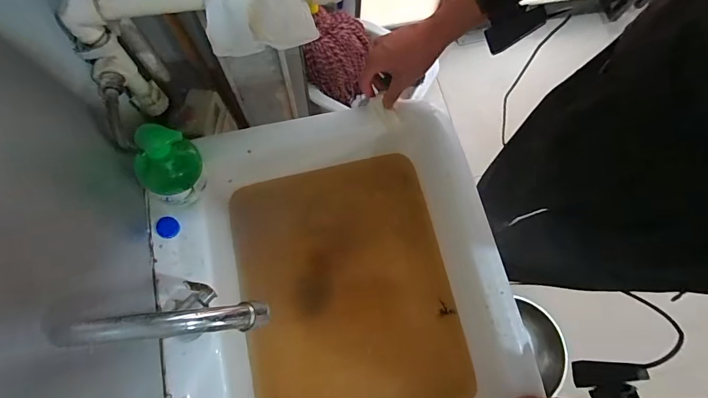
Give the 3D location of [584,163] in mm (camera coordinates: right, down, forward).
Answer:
(312, -47, 515)

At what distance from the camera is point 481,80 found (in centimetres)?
130.8

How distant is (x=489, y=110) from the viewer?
1.333 m

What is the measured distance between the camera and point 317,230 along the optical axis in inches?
28.29

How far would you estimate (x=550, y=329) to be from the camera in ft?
3.714

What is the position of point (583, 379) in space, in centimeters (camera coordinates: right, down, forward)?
(27.4, 21.6, 45.5)

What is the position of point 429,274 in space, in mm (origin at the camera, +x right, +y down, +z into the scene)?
(138, 138, 696)

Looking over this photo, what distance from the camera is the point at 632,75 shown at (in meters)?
0.432

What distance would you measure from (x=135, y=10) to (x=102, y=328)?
363mm

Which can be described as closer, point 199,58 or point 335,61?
point 199,58

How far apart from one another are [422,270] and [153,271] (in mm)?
441

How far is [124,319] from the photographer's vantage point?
260 mm

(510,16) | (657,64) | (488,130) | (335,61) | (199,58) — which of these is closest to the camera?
(657,64)

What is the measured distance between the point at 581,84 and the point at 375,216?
393mm

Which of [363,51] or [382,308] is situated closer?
[382,308]

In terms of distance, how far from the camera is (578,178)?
525mm

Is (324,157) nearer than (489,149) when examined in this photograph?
Yes

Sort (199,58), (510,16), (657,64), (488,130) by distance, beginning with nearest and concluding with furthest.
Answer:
(657,64)
(510,16)
(199,58)
(488,130)

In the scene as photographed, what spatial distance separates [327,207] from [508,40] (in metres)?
0.411

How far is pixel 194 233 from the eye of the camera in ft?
1.908

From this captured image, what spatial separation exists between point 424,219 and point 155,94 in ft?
1.675

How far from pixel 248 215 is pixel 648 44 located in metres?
0.613

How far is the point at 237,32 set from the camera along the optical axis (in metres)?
0.455
